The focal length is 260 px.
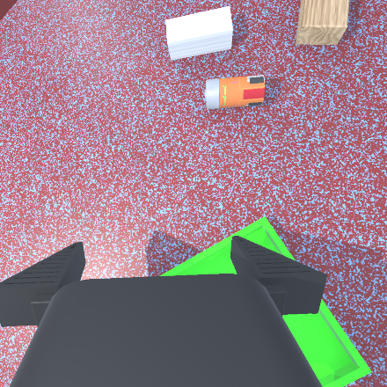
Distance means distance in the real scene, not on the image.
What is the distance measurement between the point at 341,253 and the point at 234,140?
12.8 cm

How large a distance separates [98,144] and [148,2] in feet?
0.591

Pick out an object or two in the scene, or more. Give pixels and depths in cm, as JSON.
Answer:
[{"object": "battery", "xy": [235, 92], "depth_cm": 23.7}, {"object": "block", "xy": [199, 33], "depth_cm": 25.5}]

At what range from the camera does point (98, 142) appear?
0.264 meters

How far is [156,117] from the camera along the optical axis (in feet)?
0.869

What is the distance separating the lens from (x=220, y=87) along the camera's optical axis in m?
0.238

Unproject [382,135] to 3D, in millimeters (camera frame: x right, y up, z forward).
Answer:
(157, 48, 244)

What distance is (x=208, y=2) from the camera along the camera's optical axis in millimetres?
292

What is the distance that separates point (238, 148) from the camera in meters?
0.251

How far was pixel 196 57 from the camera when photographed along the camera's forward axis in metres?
0.277

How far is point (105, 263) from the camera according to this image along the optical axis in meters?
0.235

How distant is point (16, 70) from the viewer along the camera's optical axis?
29.5cm

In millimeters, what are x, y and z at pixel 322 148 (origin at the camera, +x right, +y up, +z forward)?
(110, 39, 245)

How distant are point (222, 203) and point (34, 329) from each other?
0.685 feet

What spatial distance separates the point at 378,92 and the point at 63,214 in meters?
0.310
